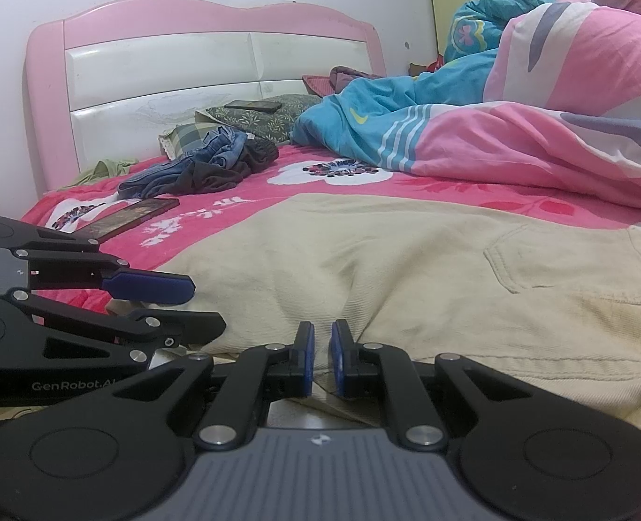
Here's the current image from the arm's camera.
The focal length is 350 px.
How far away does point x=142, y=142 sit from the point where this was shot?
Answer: 89.4 centimeters
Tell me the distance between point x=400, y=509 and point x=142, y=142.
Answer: 107.5 centimeters
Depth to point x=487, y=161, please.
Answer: 45.1 centimeters
